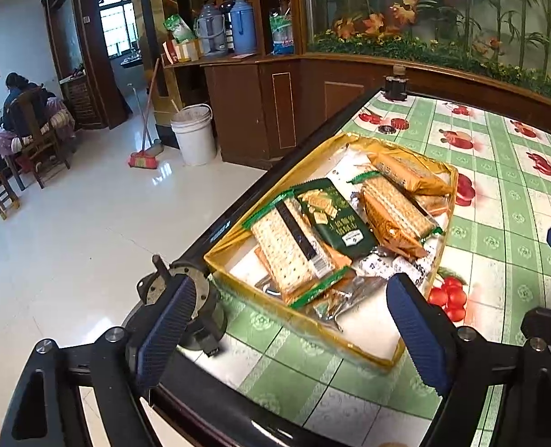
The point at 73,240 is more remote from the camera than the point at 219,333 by 128 cm.
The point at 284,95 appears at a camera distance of 147 cm.
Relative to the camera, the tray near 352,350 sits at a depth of 18 cm.
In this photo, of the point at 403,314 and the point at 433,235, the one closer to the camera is the point at 403,314.
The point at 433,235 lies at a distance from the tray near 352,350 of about 15 cm.
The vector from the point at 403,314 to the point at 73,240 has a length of 198 cm.
